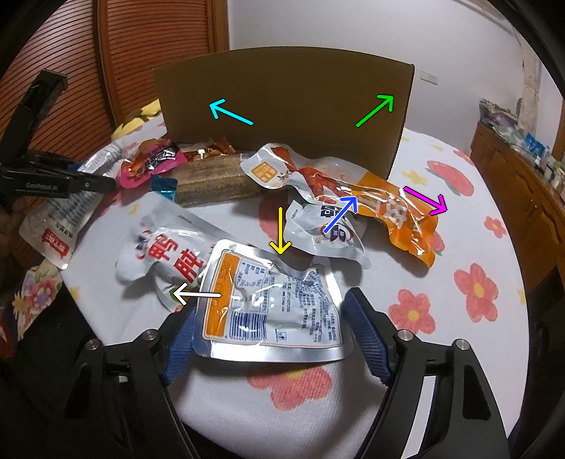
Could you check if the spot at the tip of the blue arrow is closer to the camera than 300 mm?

Yep

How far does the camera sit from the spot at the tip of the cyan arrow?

210 mm

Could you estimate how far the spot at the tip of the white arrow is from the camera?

116 mm

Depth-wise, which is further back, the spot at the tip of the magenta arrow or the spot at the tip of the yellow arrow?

The spot at the tip of the magenta arrow

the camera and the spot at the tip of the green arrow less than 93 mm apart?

Nope

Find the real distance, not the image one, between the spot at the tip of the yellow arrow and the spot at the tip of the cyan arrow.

189 mm

